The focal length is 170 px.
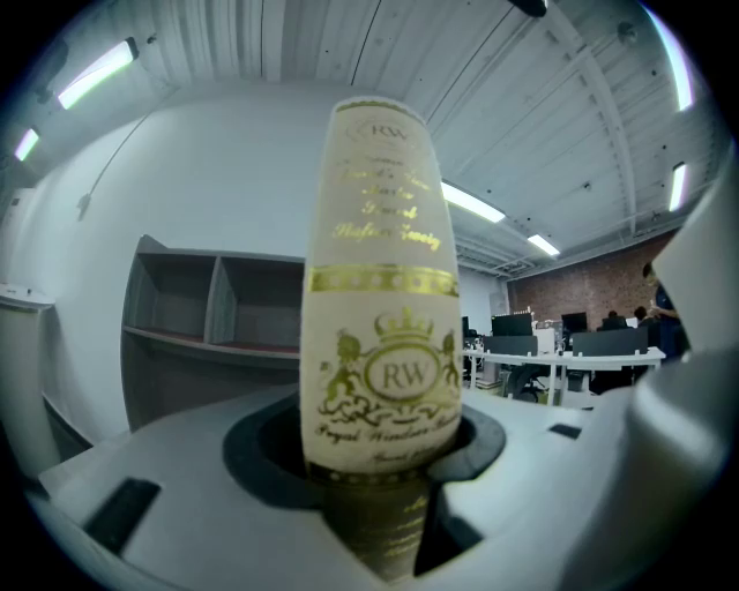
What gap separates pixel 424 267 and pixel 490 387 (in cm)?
285.9

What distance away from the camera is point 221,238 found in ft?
1.447

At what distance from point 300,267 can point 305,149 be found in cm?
58.6

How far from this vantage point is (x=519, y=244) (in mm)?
2780

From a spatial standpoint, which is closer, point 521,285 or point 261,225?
point 261,225

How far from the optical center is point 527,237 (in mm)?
2254

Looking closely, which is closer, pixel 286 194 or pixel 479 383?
pixel 286 194

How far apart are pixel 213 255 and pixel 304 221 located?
302 millimetres

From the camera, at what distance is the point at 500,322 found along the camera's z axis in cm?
197.0

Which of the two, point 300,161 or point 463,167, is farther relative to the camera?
point 463,167

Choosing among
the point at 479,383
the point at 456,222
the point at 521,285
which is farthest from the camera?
the point at 521,285

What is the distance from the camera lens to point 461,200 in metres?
1.547

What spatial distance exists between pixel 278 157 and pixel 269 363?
75.6cm

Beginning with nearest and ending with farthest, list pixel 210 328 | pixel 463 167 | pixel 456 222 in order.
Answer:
1. pixel 210 328
2. pixel 463 167
3. pixel 456 222

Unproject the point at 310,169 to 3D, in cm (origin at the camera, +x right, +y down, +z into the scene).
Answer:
(-23.0, -49.5, 57.4)

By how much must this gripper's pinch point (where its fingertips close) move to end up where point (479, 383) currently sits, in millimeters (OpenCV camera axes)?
(1581, 1220, 1990)

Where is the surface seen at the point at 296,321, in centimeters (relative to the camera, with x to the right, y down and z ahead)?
(-21.0, 7.5, 47.7)

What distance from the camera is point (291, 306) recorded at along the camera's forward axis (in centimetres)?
48.0

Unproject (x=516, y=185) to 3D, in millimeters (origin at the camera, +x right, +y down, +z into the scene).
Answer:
(1817, -1360, 1545)

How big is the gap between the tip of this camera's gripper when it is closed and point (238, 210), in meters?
0.666

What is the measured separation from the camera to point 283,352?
0.341 meters

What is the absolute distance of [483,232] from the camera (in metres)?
2.648

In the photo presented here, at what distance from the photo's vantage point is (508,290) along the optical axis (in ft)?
13.142

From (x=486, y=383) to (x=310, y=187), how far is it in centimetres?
289.1

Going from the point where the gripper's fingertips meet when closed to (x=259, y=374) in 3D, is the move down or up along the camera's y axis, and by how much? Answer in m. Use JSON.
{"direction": "down", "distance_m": 0.170}

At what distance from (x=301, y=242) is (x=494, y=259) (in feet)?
14.340

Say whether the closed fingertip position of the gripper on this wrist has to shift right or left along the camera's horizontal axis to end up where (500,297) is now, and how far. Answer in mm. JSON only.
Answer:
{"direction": "right", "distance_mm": 3564}
